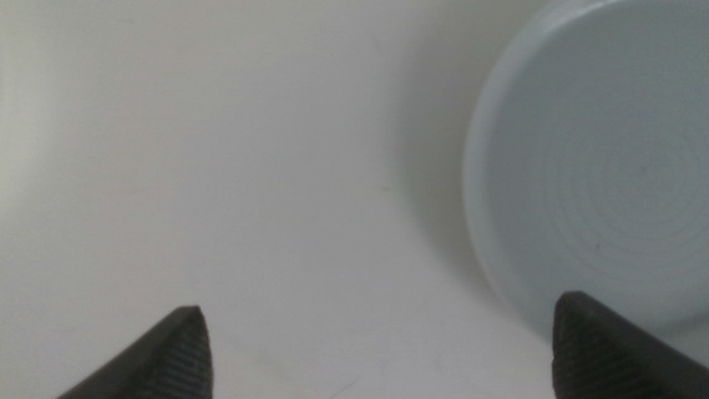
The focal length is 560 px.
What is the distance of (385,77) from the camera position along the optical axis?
0.823 ft

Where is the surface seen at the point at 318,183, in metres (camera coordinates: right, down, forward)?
(-0.016, -0.007, 0.255)

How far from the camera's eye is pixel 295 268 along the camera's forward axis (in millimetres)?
258

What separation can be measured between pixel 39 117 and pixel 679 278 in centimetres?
29.2

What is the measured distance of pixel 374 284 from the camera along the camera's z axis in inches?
10.18

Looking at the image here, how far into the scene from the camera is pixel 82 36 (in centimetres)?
24.8

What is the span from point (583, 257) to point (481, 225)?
0.163 ft

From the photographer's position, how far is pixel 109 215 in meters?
0.255

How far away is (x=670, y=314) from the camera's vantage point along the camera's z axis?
24.6 centimetres

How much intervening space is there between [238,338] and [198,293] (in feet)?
0.090

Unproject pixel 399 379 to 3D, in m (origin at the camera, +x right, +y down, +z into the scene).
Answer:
(0.021, 0.084, 0.263)

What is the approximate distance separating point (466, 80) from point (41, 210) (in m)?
0.195

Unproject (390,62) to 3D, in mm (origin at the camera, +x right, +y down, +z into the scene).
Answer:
(16, -61, 250)

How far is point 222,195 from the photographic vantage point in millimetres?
255

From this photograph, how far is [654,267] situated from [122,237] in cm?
23.9

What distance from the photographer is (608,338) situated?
0.093 m

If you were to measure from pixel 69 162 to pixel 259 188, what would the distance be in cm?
8.3

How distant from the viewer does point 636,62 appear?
248 mm
